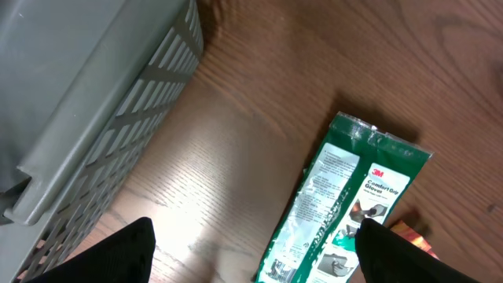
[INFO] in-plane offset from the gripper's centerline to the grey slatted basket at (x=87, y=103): Left: 90 millimetres and up: 30 millimetres
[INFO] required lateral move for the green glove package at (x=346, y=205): Right
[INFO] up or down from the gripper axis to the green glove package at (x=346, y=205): Down
